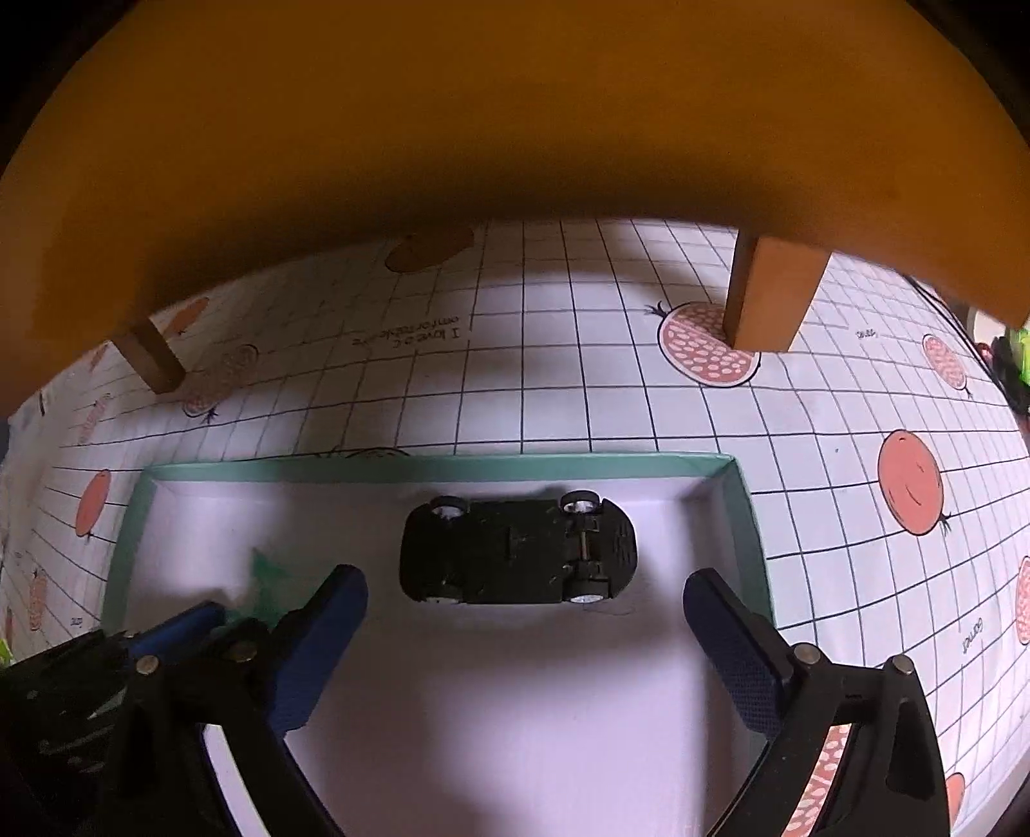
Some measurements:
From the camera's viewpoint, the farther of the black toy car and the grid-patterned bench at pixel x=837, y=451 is the grid-patterned bench.
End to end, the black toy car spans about 73 mm.
